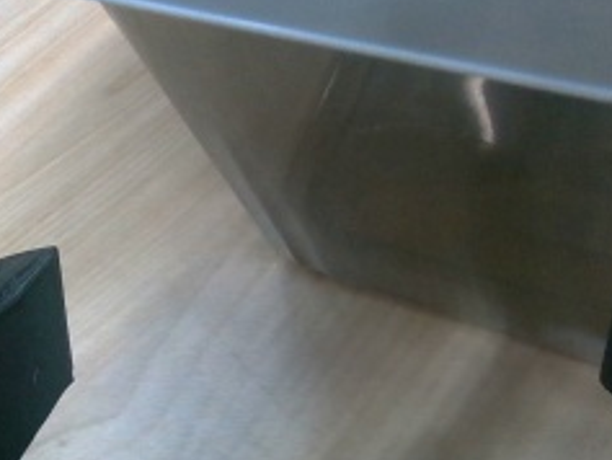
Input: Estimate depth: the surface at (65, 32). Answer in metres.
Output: around 0.25 m
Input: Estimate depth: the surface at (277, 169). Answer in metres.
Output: around 0.11 m
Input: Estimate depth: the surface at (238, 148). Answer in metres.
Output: around 0.11 m
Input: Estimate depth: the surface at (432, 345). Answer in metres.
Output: around 0.16 m
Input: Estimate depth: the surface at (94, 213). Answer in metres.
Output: around 0.20 m
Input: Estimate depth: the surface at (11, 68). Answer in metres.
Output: around 0.24 m
